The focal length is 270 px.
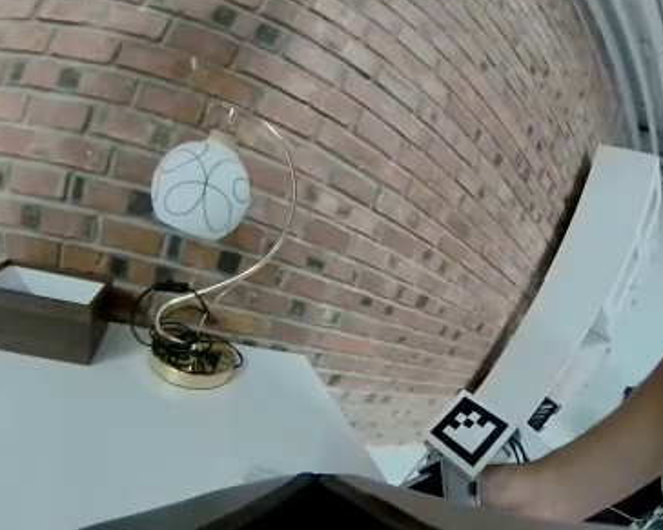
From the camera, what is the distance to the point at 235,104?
0.446 meters

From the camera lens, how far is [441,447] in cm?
18.6

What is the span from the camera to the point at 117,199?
0.396 metres

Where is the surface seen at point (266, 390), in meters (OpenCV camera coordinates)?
(-0.114, 0.218, 0.439)

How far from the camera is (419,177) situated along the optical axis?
0.650 metres

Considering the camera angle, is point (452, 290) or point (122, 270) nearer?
point (122, 270)

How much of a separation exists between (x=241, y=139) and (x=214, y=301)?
0.303m

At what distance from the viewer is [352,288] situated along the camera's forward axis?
656 mm

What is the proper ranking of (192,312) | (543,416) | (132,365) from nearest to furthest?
(132,365)
(192,312)
(543,416)

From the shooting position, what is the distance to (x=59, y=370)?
25.8cm

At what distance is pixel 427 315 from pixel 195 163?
720 millimetres

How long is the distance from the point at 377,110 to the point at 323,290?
1.308 ft

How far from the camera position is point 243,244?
1.694 feet

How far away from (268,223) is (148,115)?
278mm

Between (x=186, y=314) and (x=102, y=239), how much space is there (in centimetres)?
20.6

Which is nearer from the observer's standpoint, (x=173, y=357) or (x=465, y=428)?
(x=465, y=428)

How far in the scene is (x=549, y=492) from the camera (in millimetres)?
139

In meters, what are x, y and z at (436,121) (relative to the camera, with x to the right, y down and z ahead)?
(0.241, -0.343, 0.626)

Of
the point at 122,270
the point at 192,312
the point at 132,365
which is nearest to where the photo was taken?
the point at 132,365

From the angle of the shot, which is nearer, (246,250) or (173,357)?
(173,357)

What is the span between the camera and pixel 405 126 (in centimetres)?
59.6

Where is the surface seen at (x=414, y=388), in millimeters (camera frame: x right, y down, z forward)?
(307, 434, 902)

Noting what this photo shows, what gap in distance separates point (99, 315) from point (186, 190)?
242mm
